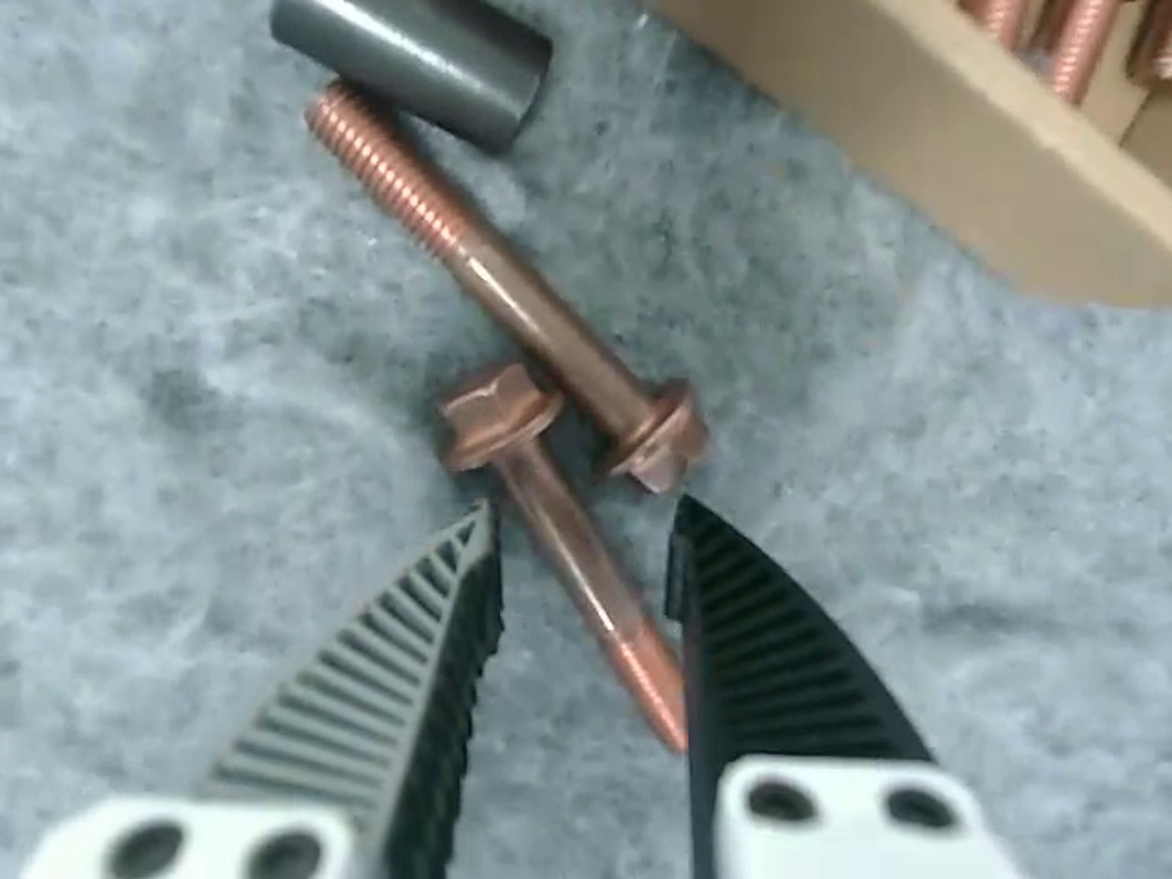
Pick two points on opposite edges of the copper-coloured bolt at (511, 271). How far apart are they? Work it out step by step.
Actual span ≈ 7.3 cm
Edge pixels: (356, 91), (684, 471)
Apparent span = √((684 - 356)² + (471 - 91)²) = 502 px
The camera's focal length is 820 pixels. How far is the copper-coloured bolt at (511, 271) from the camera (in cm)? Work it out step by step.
Depth = focal length · actual span / apparent span = 820 · 7.3 / 502 = 11.9 cm
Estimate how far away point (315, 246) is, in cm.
12.4
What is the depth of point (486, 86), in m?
0.11
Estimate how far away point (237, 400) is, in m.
0.13
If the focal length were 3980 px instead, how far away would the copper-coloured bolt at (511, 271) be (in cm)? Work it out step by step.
Depth = focal length · actual span / apparent span = 3980 · 7.3 / 502 = 57.9 cm
